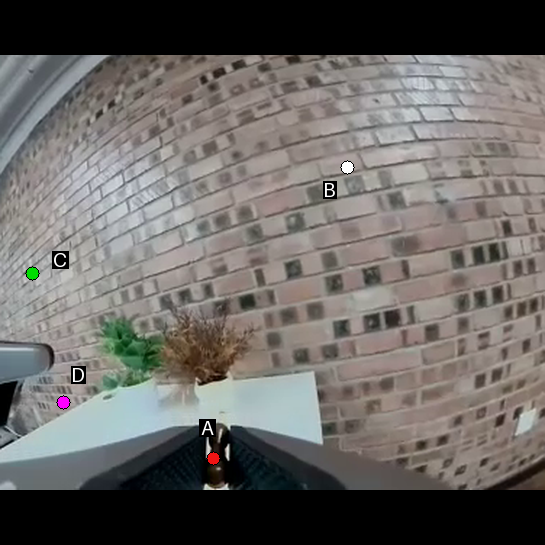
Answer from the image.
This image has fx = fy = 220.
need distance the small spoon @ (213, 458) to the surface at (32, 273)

Roughly 136.7 cm.

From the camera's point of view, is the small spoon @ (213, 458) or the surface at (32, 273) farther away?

the surface at (32, 273)

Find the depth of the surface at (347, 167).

About 58.4 cm.

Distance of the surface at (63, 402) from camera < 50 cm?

No.

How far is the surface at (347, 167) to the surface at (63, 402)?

About 162.5 cm.

